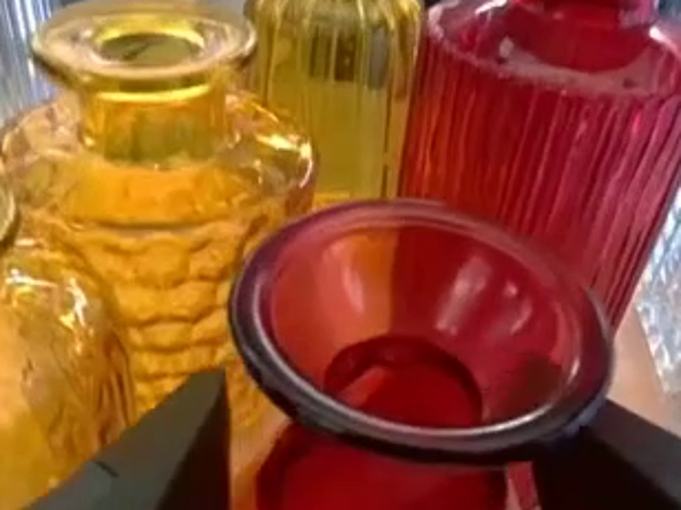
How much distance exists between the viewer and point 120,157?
0.466ft

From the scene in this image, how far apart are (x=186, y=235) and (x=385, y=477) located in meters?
0.083

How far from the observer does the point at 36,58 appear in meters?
0.136

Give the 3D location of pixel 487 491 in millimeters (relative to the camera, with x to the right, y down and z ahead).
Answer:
(16, 26, 78)

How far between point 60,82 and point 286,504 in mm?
95

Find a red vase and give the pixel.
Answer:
[396, 427]

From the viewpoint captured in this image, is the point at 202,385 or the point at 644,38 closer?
the point at 202,385

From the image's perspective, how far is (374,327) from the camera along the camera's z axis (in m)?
0.095

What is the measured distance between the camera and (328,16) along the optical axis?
19.7cm

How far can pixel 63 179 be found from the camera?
0.142m

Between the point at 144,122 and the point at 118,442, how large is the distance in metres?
0.079

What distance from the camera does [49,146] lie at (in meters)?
0.144

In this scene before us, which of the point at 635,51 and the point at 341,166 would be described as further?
the point at 341,166

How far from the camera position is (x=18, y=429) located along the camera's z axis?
0.099m

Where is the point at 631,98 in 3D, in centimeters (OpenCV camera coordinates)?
(4.5, -2.4, 11.2)

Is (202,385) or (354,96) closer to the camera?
(202,385)

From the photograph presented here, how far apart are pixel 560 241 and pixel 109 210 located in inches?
3.39

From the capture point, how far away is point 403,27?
8.11 inches
